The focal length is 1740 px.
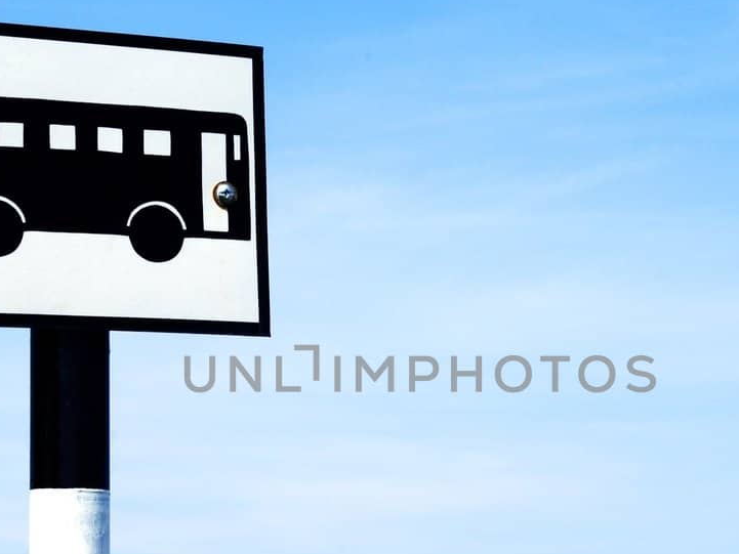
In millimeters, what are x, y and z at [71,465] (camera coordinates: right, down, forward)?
(-635, 402, 3698)

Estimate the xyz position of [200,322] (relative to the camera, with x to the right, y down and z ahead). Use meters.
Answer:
(-0.37, 0.10, 3.84)

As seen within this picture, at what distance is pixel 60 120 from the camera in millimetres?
3854

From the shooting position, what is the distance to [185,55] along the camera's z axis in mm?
3974

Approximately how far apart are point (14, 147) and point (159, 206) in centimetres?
34

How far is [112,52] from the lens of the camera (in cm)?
392

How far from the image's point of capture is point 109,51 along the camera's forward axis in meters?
3.91

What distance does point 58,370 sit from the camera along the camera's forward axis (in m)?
3.72

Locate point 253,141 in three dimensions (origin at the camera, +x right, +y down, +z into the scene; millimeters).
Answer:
(-263, -307, 3978)

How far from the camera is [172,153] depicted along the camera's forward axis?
3.92 meters

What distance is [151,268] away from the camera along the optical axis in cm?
384

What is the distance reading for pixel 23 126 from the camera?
386 cm

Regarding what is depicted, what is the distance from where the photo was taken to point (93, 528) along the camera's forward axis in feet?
12.0
